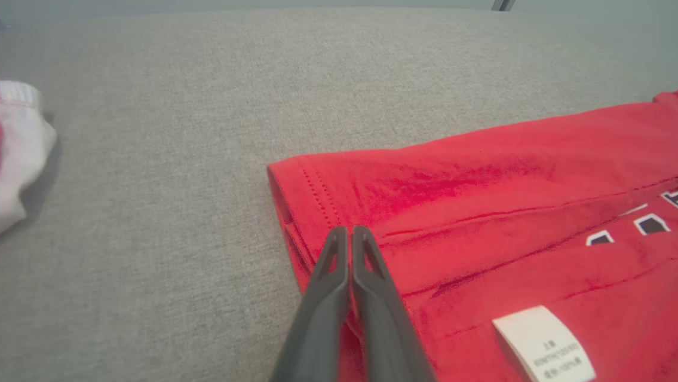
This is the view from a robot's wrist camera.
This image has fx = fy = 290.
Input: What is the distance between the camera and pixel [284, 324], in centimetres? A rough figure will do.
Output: Around 12 centimetres.
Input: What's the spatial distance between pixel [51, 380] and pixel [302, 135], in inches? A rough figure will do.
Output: Around 6 inches.
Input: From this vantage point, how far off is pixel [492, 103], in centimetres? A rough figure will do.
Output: Around 22 centimetres.
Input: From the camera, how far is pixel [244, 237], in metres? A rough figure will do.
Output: Around 0.14 metres.
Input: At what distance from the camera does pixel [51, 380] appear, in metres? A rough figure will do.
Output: Around 0.10 metres.
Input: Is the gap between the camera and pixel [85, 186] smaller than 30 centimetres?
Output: Yes.
